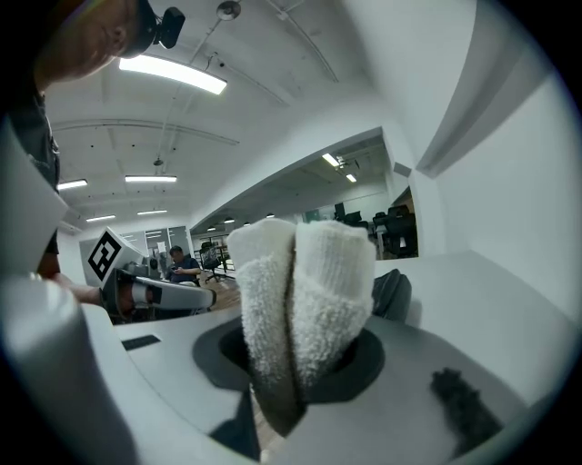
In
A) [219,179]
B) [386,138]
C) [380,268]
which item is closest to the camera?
[380,268]

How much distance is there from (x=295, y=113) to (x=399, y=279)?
8.922 feet

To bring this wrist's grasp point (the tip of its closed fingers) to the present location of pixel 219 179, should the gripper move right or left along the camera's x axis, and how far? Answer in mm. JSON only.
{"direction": "left", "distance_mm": 2149}

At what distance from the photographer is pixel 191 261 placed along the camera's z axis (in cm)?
193.9

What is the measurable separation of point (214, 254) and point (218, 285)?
1209 millimetres

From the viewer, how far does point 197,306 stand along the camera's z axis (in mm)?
133

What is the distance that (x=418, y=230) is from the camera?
133.6cm

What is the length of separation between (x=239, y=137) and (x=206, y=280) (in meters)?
4.099

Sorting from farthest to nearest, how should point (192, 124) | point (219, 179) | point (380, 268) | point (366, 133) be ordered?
point (219, 179) → point (192, 124) → point (366, 133) → point (380, 268)

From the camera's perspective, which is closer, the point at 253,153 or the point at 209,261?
the point at 253,153

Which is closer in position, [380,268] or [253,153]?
[380,268]

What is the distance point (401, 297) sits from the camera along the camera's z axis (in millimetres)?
268

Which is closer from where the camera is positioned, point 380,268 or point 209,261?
point 380,268

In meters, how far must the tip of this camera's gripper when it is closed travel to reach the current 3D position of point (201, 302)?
0.114

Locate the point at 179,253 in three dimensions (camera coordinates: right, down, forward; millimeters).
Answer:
(-1876, 317, 1870)

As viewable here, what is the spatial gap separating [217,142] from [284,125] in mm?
1842

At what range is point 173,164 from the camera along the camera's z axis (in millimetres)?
3010

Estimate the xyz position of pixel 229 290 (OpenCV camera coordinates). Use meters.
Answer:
(-1.472, 1.290, 2.880)

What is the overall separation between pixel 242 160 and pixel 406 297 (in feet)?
11.575

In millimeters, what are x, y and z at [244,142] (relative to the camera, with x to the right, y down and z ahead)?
(-1140, -2163, 2729)

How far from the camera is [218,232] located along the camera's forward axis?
588.4cm

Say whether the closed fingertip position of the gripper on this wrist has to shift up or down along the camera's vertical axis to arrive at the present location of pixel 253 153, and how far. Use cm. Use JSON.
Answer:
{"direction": "up", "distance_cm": 180.5}

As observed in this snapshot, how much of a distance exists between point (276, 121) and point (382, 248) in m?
3.378

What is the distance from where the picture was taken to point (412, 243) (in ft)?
5.910

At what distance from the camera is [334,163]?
388.6cm

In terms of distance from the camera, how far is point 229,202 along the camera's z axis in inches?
134.77

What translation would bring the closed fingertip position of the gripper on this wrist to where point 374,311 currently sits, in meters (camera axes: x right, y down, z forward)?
(0.186, 0.118, 0.146)
